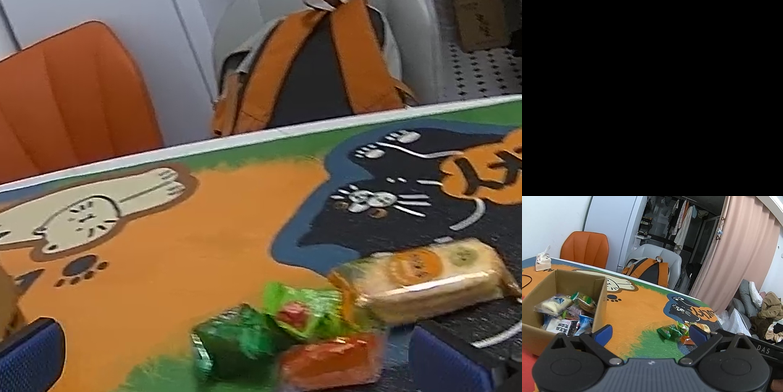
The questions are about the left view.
Along its longest axis, the orange sachet at pixel 330,365 measures 5.4 cm.
The z-distance from the camera to the dark green wrapped candy at pixel 232,343 is 28.1 cm.
